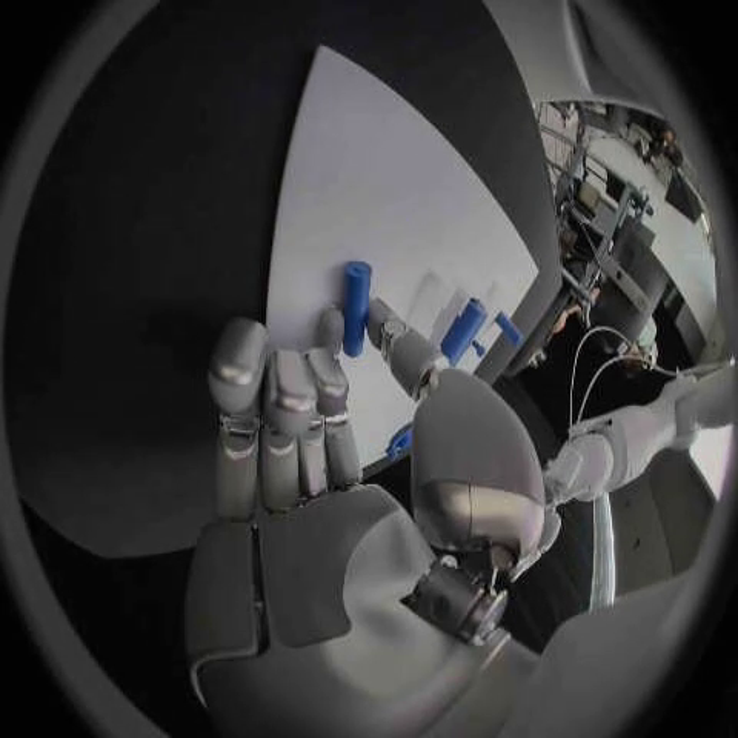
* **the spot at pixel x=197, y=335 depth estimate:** 9.1 centimetres
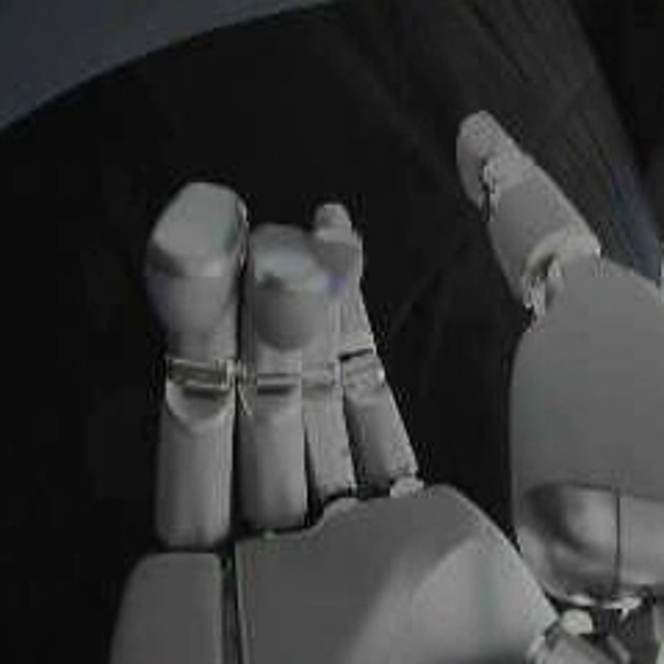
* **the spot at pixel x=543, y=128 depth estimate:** 127.7 centimetres
